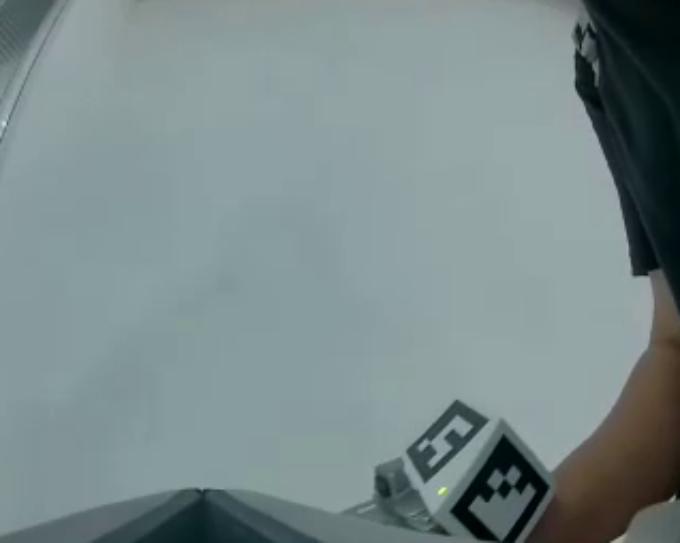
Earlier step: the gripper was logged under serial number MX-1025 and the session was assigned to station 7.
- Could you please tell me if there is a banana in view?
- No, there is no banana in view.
- How much greater is the camera distance to the spot at (300, 105) than to the spot at (321, 398)? Tell me briefly.
- That's about 18.4 cm.
- Tell me if the point at (274, 212) is beyond 20 cm from the camera.
- Yes
- How far from the camera would you say the spot at (381, 189) is? Tell me briefly.
- Estimated at 59.3 cm.
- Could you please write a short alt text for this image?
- A person's arm beside a white device with black-and-white square markers, against a plain pale surface.
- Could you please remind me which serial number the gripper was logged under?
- MX-1025
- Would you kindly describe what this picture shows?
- The picture shows a mostly empty pale grey surface, with a person in a dark short-sleeved top at the right and a white block bearing black-and-white marker patterns near their arm at the bottom.
- I'd like to know the distance between the spot at (505, 377) and the point at (274, 212). Tell me briefly.
- That's roughly 46.1 cm.
